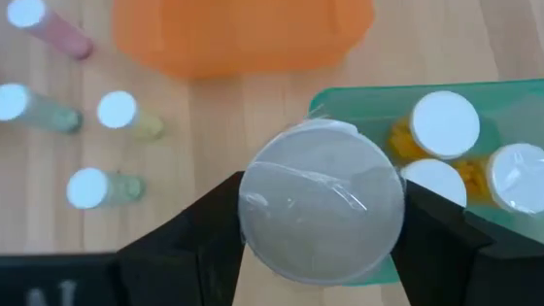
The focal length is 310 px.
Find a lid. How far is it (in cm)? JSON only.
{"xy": [267, 179], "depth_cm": 8.7}
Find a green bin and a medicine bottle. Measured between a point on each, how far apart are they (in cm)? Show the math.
Green bin: at (534, 106), depth ≈ 28.3 cm
Medicine bottle: at (323, 201), depth ≈ 8.4 cm
Offset across the image ≈ 22.1 cm
Depth offset = 28.3 − 8.4 = 19.9 cm
Straight-line distance = √(offset across the image² + depth offset²) = √(22.1² + 19.9²) = 29.7 cm
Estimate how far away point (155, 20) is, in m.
0.297
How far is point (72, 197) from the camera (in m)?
0.203
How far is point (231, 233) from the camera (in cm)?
8.2
